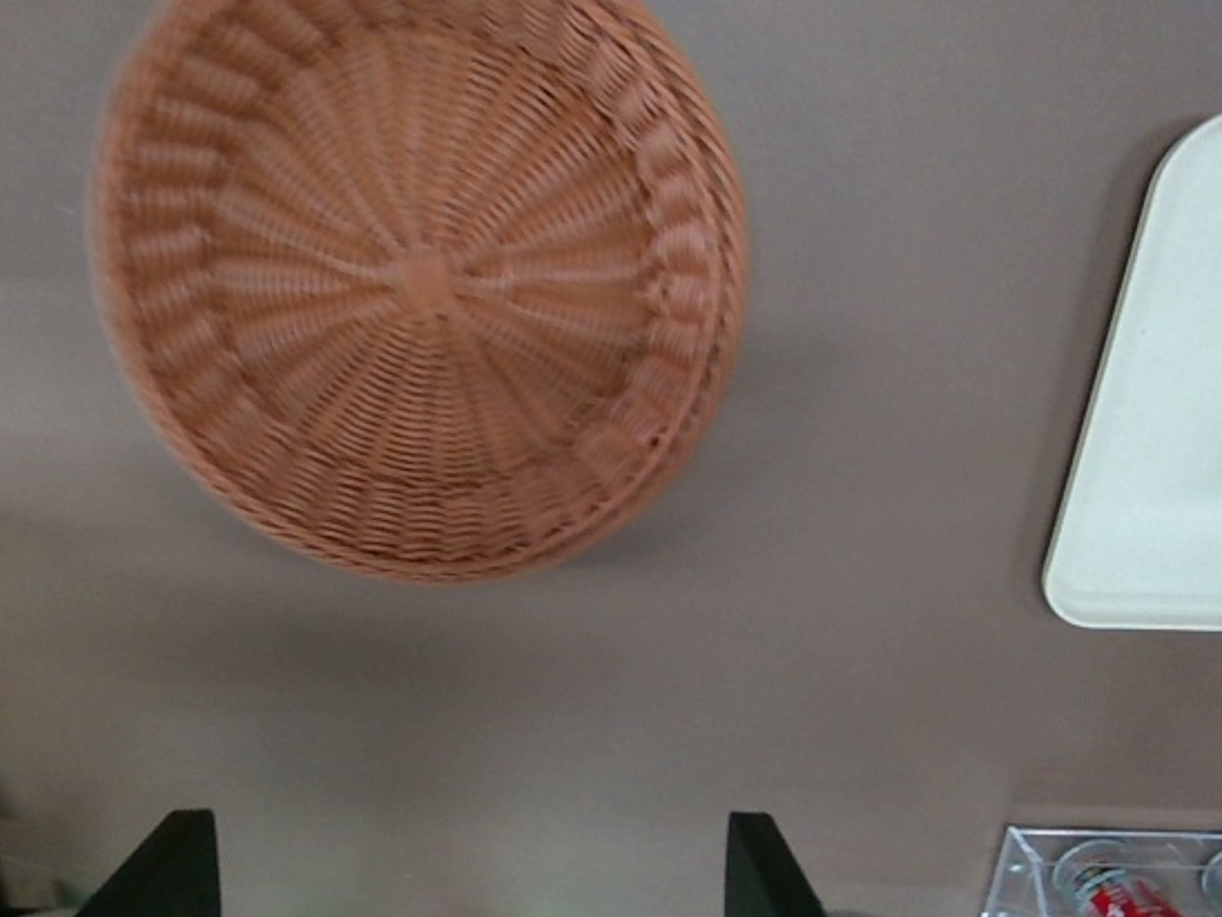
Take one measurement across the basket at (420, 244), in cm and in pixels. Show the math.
True size ≈ 28.9 cm
Edges: (99, 291), (743, 291)
Apparent size = 743 - 99 = 644 px
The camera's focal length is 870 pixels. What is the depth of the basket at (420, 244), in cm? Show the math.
Distance = focal length × true size / apparent size = 870 × 28.9 / 644 = 39.0 cm
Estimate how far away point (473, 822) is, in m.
0.577
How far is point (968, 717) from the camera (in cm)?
52.8
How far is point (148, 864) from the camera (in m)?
0.126
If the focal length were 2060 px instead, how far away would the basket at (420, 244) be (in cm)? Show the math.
Distance = focal length × true size / apparent size = 2060 × 28.9 / 644 = 92.4 cm
